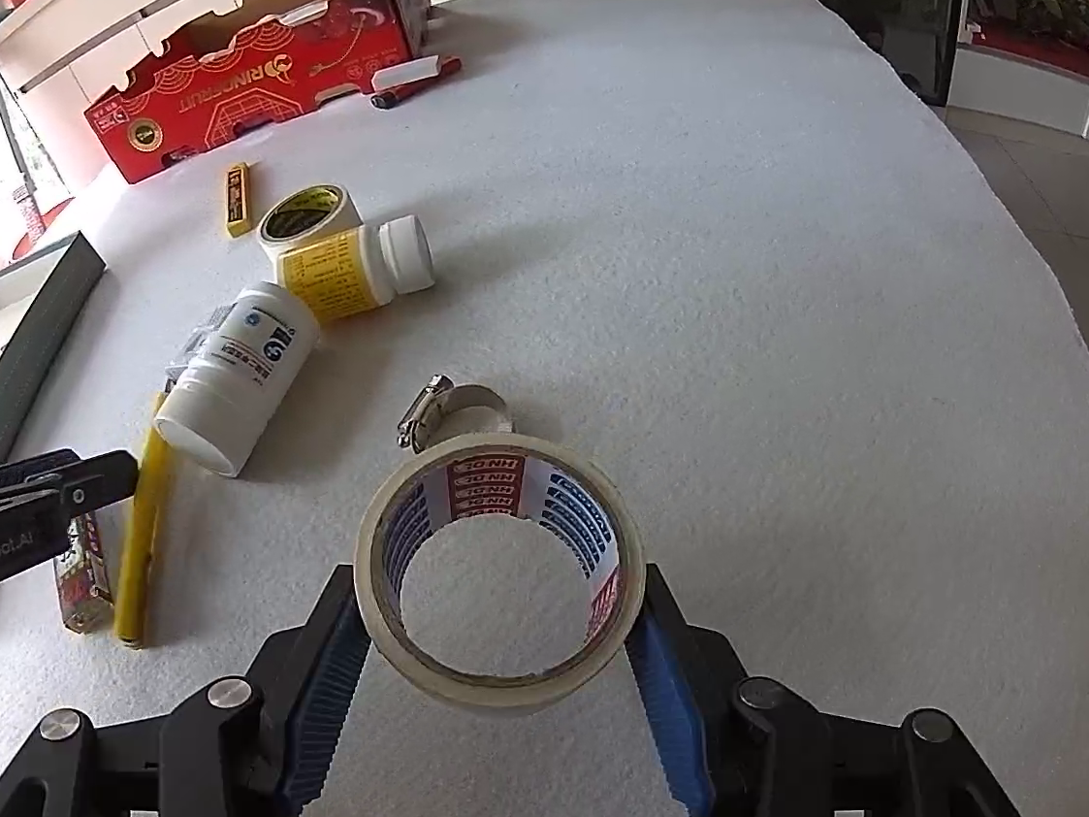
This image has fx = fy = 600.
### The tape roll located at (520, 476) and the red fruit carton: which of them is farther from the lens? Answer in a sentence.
I'd go with the red fruit carton.

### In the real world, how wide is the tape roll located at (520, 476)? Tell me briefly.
Around 2.0 inches, I'd say.

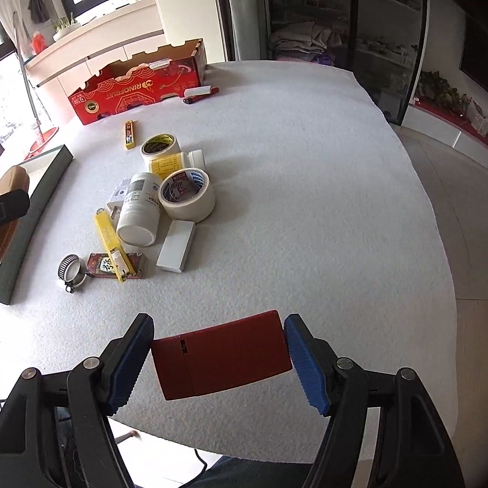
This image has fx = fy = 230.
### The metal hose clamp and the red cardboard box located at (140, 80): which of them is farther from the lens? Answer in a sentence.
I'd go with the red cardboard box.

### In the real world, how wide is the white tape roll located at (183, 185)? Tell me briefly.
Around 1.9 inches, I'd say.

